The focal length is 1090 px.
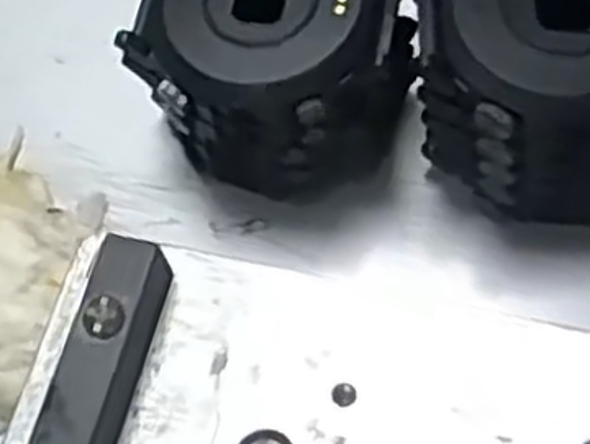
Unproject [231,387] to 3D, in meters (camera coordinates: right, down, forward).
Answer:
(-0.011, 0.028, 0.189)

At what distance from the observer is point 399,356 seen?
188 mm

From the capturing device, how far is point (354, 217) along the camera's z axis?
245mm

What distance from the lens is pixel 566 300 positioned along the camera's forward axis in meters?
0.231

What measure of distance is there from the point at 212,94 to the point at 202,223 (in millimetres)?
43

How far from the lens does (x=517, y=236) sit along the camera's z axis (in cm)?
23.8

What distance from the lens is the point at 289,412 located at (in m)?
0.186

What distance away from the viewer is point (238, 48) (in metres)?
0.212

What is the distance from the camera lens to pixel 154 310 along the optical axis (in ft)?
0.641

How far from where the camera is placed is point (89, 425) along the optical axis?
0.618 ft

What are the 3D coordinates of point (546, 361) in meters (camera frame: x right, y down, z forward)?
(0.041, 0.023, 0.185)

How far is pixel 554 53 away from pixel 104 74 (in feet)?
0.381

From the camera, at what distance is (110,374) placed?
191 millimetres

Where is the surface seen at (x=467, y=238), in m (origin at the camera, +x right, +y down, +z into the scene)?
(0.037, 0.003, 0.240)

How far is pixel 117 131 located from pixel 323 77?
0.072 metres

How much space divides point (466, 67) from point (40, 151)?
0.364 ft
